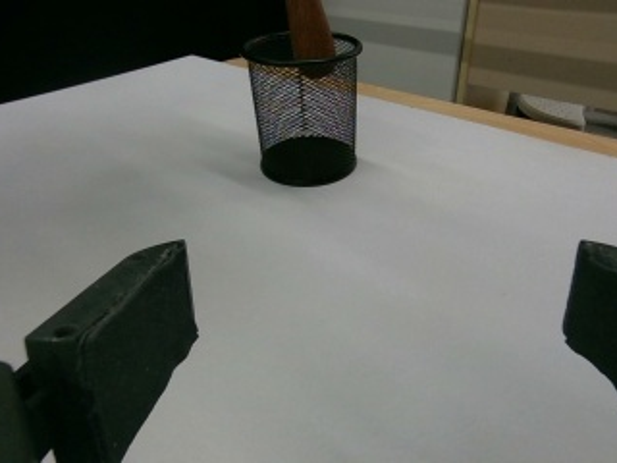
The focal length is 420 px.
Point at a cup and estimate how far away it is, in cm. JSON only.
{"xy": [305, 108], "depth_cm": 29.8}
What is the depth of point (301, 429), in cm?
17.4
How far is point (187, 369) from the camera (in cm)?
19.9
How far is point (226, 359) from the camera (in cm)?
20.3
